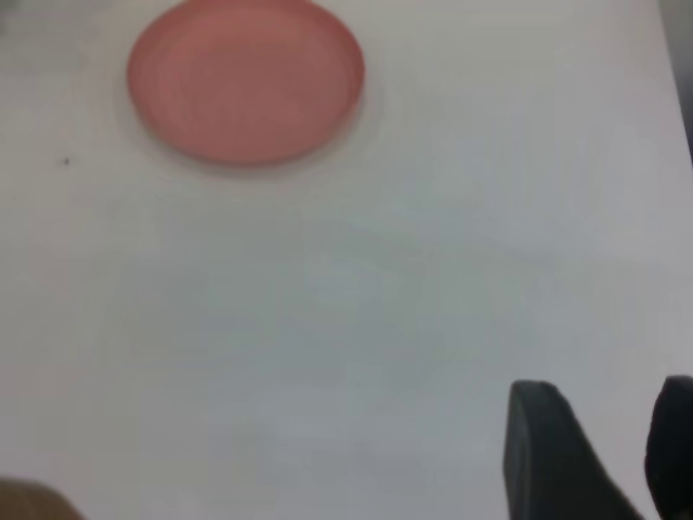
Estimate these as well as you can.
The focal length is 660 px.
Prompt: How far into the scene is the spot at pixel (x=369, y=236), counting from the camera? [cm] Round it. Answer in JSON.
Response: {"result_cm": 51}

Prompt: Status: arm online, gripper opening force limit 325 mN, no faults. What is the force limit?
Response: 325 mN

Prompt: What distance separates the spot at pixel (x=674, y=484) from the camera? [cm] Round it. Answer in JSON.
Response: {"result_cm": 12}

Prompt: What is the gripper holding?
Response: nothing

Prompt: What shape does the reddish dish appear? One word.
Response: oval

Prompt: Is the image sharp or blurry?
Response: slightly blurry

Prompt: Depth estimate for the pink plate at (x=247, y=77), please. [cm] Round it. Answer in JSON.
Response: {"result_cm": 58}

